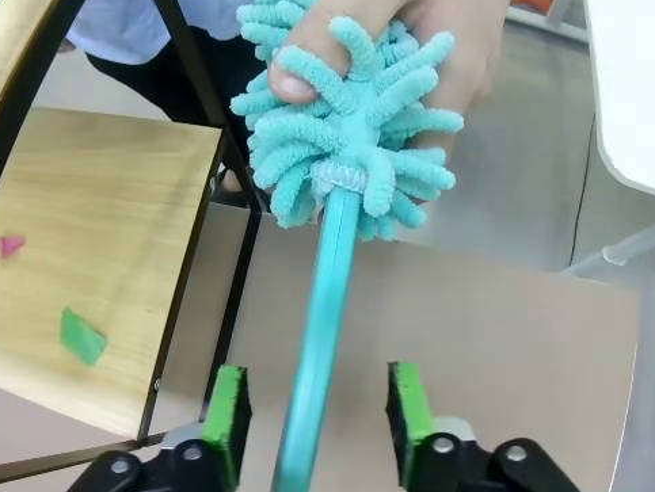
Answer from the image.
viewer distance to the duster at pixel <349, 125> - 14.1 centimeters
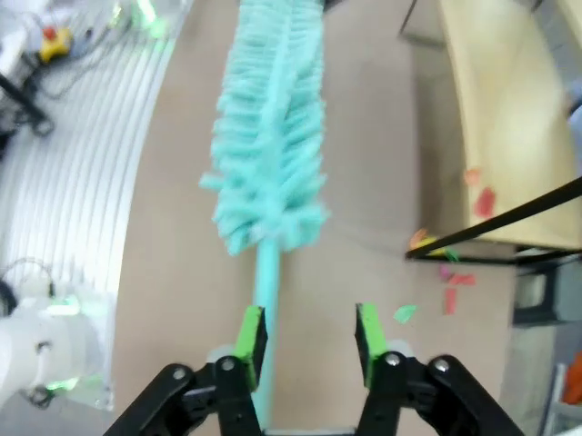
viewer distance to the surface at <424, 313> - 39.7 centimeters
